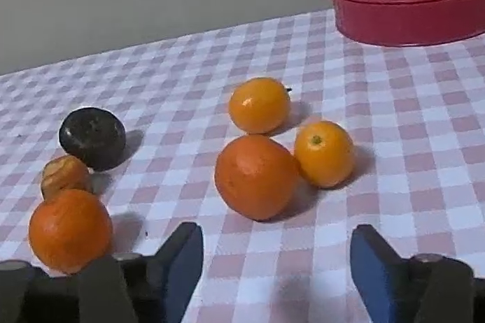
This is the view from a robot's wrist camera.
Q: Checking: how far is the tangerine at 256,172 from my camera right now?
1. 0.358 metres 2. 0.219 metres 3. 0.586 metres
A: 2
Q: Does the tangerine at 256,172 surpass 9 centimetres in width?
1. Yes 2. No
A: 2
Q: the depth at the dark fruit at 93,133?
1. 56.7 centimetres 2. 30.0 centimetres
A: 2
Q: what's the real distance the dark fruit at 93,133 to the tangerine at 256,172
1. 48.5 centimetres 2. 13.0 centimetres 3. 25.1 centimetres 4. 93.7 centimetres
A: 2
